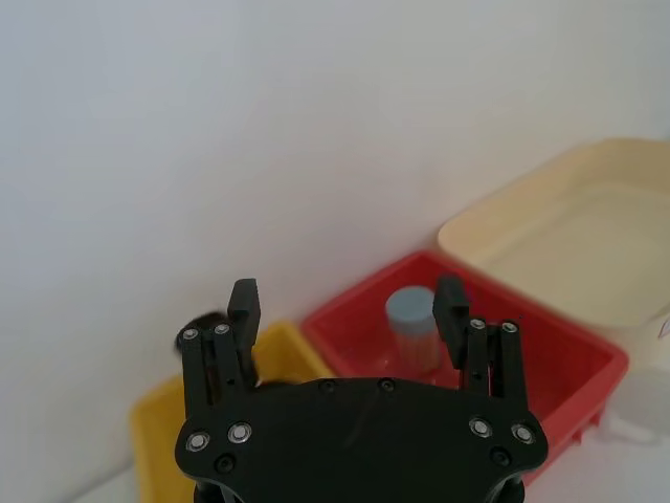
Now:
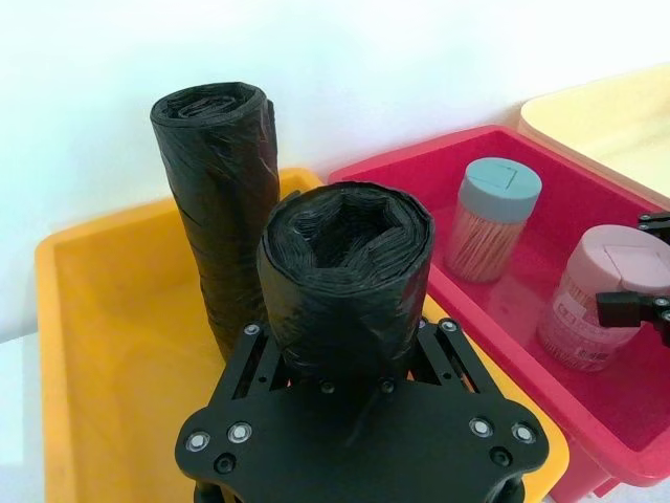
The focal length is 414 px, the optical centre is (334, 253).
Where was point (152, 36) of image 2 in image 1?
[173, 286]
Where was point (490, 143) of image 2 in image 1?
[417, 265]
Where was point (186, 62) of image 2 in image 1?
[194, 291]
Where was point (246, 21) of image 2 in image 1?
[223, 259]
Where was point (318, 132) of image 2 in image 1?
[287, 298]
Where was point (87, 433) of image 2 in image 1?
out of view
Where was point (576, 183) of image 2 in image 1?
[473, 290]
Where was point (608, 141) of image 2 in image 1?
[534, 225]
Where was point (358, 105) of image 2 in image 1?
[309, 273]
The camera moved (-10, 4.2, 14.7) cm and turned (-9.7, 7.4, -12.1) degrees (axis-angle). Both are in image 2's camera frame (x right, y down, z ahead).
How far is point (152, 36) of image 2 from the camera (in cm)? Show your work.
In image 1: (173, 286)
Lens distortion: small
Without the rotation = (173, 286) rotated by (9.7, -7.4, 12.1) degrees = (110, 173)
Shift in y = 173 - 36 = 137 px
Pixels from centre = 173 - 253 = -80 px
Depth = (focal length · move down - pixels from centre · move ahead) / shift = (414 · 4.2 - (-80) · 14.7) / 137 = (1738.8 - (-1176)) / 137 = 2914.8 / 137 = 21.3 cm
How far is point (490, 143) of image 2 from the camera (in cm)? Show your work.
In image 1: (417, 265)
Lens distortion: small
Without the rotation = (417, 265) rotated by (9.7, -7.4, 12.1) degrees = (366, 207)
Shift in x = 366 - 490 = -124 px
Pixels from centre = 366 - 334 = 32 px
Depth = (focal length · move right - pixels from centre · move ahead) / shift = (414 · (-10) - 32 · 14.7) / (-124) = (-4140 - 470.4) / (-124) = -4610.4 / (-124) = 37.2 cm
